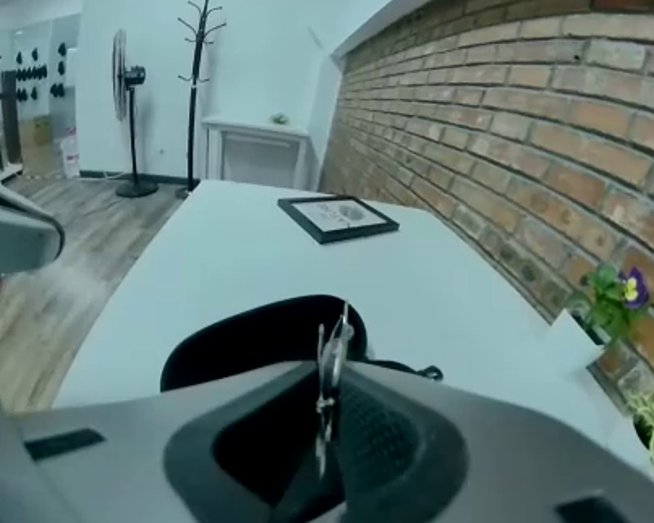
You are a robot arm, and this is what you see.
Operator: Which lies at a shorter distance from the camera: the surface at x=363, y=65 or the surface at x=267, y=156? Return JSON.
Robot: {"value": "surface at x=363, y=65"}
Operator: What is the true 3D distance from the surface at x=267, y=156 to the surface at x=363, y=65 in meters? Return JSON.
Robot: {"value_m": 1.22}
Operator: Would you say the surface at x=316, y=96 is behind the surface at x=484, y=151, depth-wise, from the camera's view? Return JSON.
Robot: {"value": true}
Operator: How far apart, point to point, are the surface at x=484, y=151 and the surface at x=224, y=101 in meters? Return JSON.
Robot: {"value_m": 2.19}
Operator: Which is closer to where the photo was taken from, the surface at x=306, y=67 or the surface at x=428, y=342? Return JSON.
Robot: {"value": "surface at x=428, y=342"}
Operator: Estimate depth: the surface at x=224, y=101. (in meters) Return JSON.
Robot: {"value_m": 1.81}
